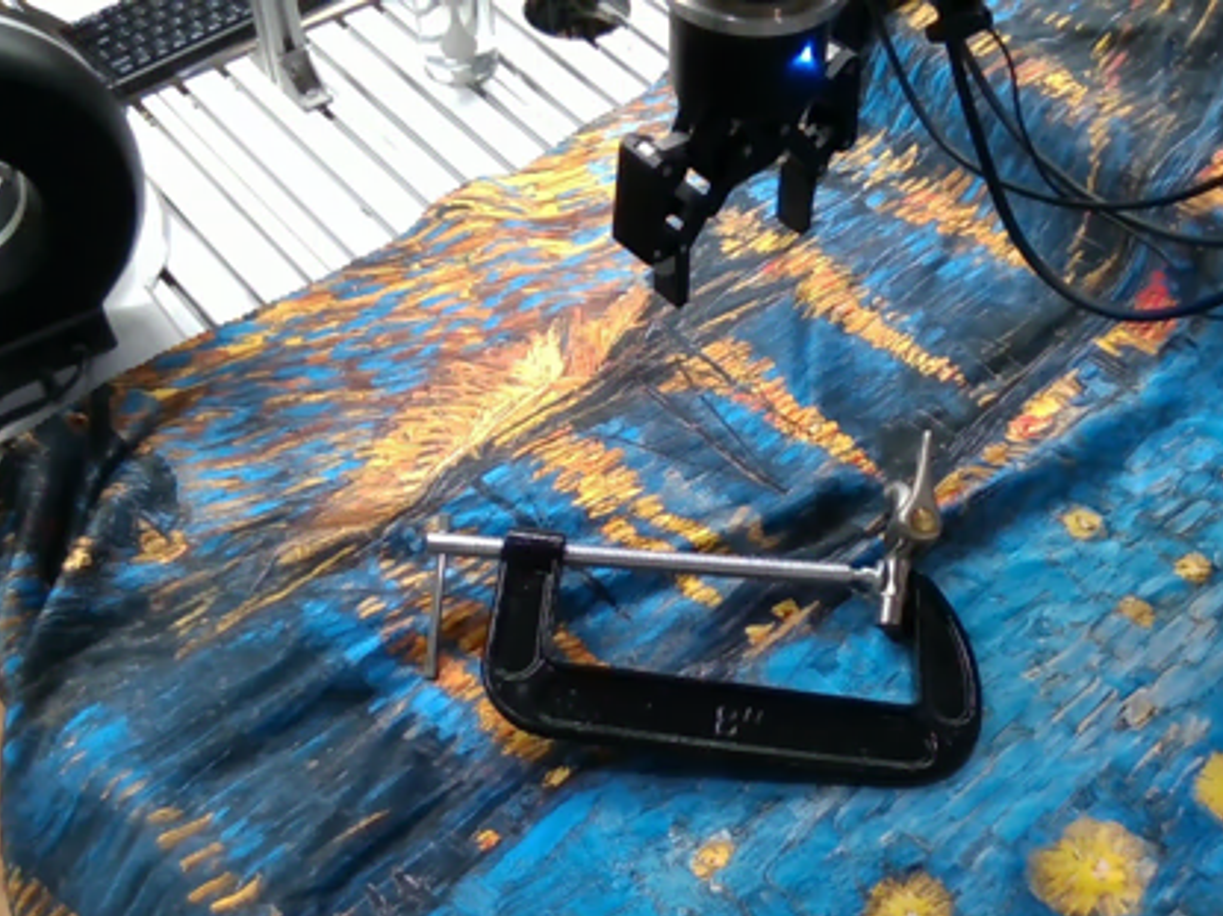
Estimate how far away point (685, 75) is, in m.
0.637
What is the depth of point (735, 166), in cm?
66.9
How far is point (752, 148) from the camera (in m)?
0.667
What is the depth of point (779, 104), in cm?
63.4
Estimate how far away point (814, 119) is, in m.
0.733
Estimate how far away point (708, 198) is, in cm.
67.3
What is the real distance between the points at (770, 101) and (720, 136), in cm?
3.6
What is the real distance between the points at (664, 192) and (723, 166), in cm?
3.6
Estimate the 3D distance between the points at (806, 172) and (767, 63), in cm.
12.4
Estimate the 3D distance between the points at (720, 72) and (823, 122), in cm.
13.2
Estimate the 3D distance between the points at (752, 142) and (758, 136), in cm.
1.6
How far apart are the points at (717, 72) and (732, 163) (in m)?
0.053
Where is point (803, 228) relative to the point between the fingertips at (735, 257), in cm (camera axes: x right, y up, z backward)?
3.8, 1.8, -1.0
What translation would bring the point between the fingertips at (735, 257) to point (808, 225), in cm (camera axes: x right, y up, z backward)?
4.1, 2.0, -0.9
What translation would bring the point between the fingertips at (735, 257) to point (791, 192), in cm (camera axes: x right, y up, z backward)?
3.1, 3.6, -0.3
